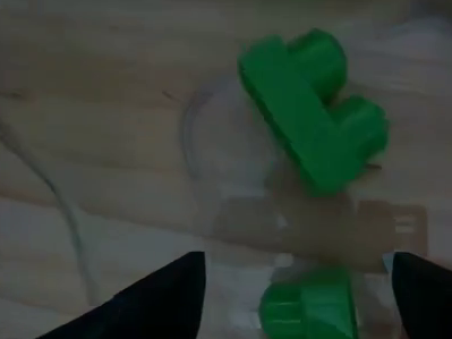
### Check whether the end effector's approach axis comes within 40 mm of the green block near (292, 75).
no

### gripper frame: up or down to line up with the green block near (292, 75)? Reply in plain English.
To aim directly at the green block near (292, 75), the end effector must shift, in its own frame, up.

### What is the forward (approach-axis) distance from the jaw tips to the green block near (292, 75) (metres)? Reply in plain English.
Moving straight along its axis, the tool tip reaches the level of the green block near (292, 75) after 0.059 m.

